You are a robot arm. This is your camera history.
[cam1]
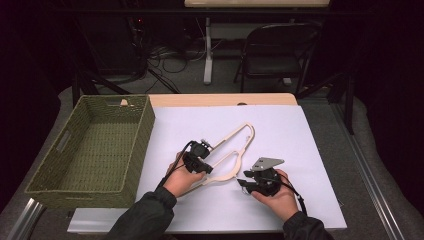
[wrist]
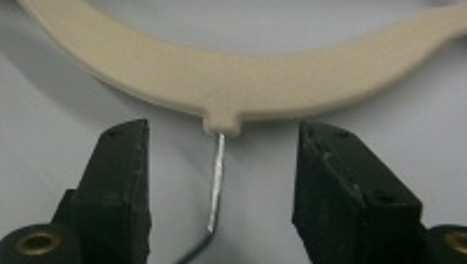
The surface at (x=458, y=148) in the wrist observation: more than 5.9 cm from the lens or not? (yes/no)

Yes

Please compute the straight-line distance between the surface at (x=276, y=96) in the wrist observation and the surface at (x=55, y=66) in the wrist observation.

7.4 cm

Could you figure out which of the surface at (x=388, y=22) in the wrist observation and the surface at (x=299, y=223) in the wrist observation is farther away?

The surface at (x=388, y=22) in the wrist observation

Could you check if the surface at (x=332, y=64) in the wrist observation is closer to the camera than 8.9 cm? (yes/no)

No

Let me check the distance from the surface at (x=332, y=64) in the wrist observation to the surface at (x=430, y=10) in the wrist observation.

4.4 cm

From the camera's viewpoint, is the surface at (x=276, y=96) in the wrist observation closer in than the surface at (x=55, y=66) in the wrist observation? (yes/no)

Yes

